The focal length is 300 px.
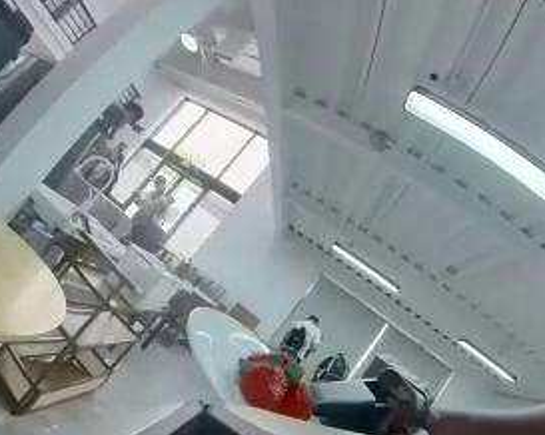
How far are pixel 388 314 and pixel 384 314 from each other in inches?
2.08

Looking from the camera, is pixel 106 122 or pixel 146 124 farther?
pixel 146 124

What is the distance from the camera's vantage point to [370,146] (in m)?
2.486

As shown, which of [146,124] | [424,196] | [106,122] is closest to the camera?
[106,122]

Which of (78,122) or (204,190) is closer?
(78,122)

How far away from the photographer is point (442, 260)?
3.362 metres

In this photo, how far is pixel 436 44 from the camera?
1630mm

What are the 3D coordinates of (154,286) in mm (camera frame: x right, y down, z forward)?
(-492, 290, 1179)

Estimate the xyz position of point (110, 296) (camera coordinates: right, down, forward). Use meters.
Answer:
(-0.578, 0.283, 0.958)

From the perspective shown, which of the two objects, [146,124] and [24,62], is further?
[146,124]

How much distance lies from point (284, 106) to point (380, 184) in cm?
122.0

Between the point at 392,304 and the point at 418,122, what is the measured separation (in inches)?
98.51

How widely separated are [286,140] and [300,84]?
0.703m

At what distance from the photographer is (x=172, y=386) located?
2141mm

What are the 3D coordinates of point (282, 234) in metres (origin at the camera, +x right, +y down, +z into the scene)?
(0.135, 0.221, 3.995)

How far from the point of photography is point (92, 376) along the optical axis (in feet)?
3.976

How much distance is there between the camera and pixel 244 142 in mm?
3920

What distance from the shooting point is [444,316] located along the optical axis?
144.18 inches

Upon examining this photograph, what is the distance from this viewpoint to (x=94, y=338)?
1.037m

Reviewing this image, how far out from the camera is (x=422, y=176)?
7.790 ft

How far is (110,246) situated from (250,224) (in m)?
2.838

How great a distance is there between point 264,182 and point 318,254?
47.23 inches

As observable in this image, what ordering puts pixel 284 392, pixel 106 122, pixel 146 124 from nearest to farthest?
pixel 284 392 < pixel 106 122 < pixel 146 124
